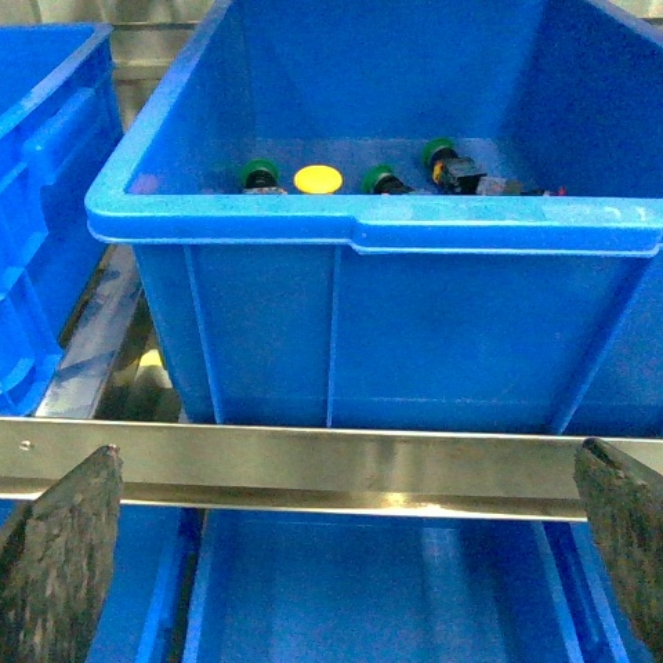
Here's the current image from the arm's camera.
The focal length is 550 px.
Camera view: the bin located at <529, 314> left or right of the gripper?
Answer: The bin located at <529, 314>? right.
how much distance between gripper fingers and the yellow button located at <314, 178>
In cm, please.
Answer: My estimate: 44.7 cm.
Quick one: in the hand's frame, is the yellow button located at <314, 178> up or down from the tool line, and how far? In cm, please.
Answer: Move the gripper 5.8 cm down.
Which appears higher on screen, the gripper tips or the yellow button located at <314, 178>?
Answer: The yellow button located at <314, 178> is higher in the photo.
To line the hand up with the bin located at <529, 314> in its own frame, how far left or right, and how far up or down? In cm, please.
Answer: You'd move 10.5 cm right and 4.8 cm down.
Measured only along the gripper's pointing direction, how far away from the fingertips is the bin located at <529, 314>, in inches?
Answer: About 5.9 in, forward only.
